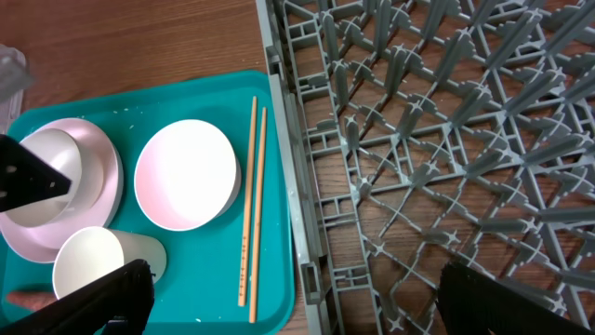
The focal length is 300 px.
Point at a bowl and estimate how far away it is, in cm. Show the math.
Pixel: (187, 172)
Edge pixels: (136, 199), (233, 150)
Size in the image = √((233 - 136)² + (199 - 150)²) = 109 px
Real size ≈ 11.9 cm
Distance = focal length × real size / size in the image = 300 × 11.9 / 109 = 32.8 cm
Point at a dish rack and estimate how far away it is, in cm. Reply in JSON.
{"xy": [432, 91], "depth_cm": 32.2}
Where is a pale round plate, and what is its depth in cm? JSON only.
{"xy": [35, 242], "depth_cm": 38.7}
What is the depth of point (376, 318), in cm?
28.9
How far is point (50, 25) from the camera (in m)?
0.48
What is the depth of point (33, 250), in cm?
37.8
